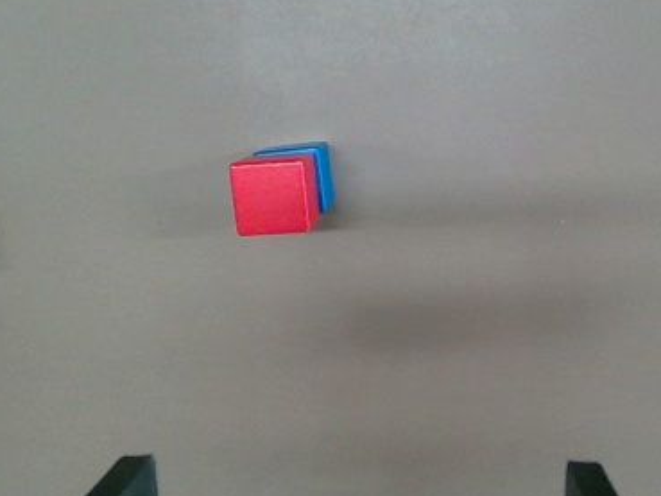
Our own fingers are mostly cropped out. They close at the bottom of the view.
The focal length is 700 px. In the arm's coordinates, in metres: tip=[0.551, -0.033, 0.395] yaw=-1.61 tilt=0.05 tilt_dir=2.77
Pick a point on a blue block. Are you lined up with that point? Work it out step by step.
Blue block: at (319, 149)
Going straight down, the gripper lands at: (403, 215)
Offset right in the image ≈ -0.060 m
Offset up in the image ≈ 0.055 m
Image right, in the arm's axes = (cos(yaw), sin(yaw)) = (cos(-1.61), sin(-1.61)) = (-0.039, -0.999)
Image up, in the arm's axes = (-sin(yaw), cos(yaw)) = (0.999, -0.039)
Move = offset right · image right + offset up · image up = -0.060 · (-0.039, -0.999) + 0.055 · (0.999, -0.039) = (0.057, 0.058) m
Goal = tip + move = (0.551, -0.033) + (0.057, 0.058) = (0.608, 0.025) m
Distance to move = √(0.057² + 0.058²) = 0.081 m
Lined up (within 0.02 m)? 0.081 ≥ 0.02, so no
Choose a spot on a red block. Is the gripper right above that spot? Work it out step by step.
Red block: at (274, 188)
Going straight down, the gripper lands at: (403, 215)
Offset right in the image ≈ -0.080 m
Offset up in the image ≈ 0.034 m
Image right, in the arm's axes = (cos(yaw), sin(yaw)) = (cos(-1.61), sin(-1.61)) = (-0.039, -0.999)
Image up, in the arm's axes = (-sin(yaw), cos(yaw)) = (0.999, -0.039)
Move = offset right · image right + offset up · image up = -0.080 · (-0.039, -0.999) + 0.034 · (0.999, -0.039) = (0.037, 0.079) m
Goal = tip + move = (0.551, -0.033) + (0.037, 0.079) = (0.588, 0.046) m
Distance to move = √(0.037² + 0.079²) = 0.087 m
Lined up (within 0.02 m)? 0.087 ≥ 0.02, so no
